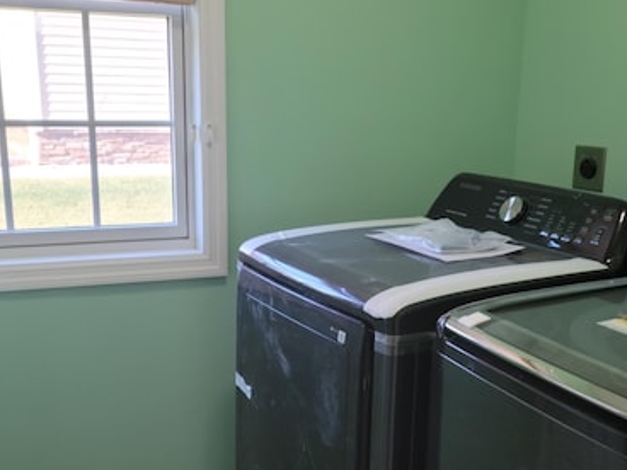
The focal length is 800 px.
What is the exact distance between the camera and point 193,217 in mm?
2276

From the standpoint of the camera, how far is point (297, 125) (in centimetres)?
229

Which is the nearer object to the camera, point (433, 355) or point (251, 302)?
point (433, 355)

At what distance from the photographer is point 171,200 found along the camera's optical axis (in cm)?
229

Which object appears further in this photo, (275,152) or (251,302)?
(275,152)

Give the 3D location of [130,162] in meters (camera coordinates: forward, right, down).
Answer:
(2.23, -0.50, -0.20)

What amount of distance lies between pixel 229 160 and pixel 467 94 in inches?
30.3

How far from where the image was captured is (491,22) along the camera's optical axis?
246 cm

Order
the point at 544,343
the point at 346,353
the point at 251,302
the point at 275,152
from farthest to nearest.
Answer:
the point at 275,152 > the point at 251,302 > the point at 346,353 > the point at 544,343

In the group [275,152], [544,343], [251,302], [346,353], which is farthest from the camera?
[275,152]

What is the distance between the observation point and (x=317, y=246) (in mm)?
1892

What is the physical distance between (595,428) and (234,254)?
1.38 metres

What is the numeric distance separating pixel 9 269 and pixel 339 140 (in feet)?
3.17

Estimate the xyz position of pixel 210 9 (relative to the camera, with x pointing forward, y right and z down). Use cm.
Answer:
(212, -26, -58)

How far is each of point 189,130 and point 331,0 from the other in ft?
1.72

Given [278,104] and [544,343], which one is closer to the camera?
[544,343]

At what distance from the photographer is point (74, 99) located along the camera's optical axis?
2.14m

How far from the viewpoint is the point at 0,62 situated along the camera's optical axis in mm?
2064

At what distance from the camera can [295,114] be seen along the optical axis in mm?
2279

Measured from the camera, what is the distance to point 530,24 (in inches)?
97.8

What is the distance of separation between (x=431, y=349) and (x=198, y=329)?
98 centimetres

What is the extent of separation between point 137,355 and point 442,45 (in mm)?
1258

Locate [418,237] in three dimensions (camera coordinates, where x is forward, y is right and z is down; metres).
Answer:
(1.88, 0.24, 0.01)
